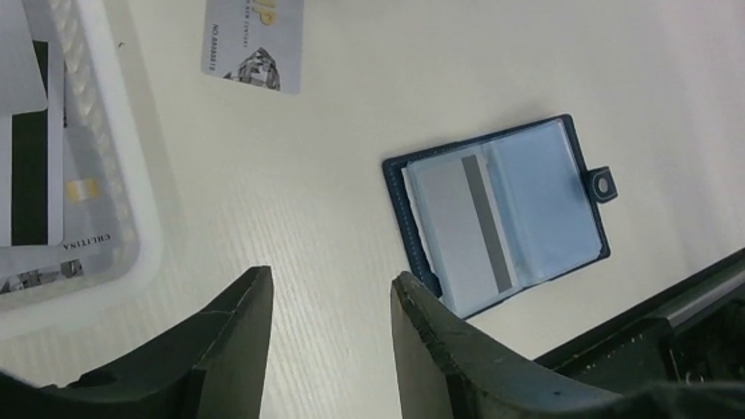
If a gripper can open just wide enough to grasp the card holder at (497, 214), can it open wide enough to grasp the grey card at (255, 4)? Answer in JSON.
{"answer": "yes"}
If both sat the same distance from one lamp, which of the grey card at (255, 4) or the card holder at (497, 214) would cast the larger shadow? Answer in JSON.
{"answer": "the card holder"}
